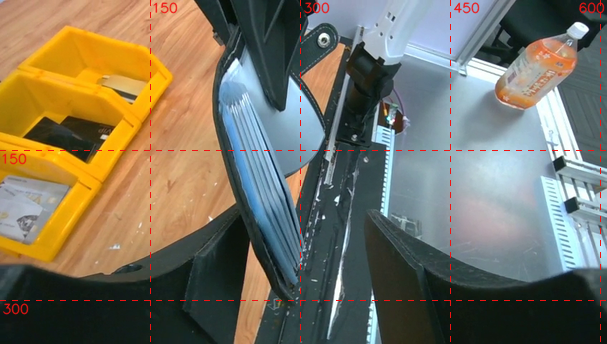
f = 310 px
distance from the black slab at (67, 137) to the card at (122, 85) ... 14 cm
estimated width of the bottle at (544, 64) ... 11 cm
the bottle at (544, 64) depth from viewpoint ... 66 cm
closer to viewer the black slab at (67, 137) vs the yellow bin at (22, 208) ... the yellow bin
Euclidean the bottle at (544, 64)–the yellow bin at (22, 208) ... 98 cm
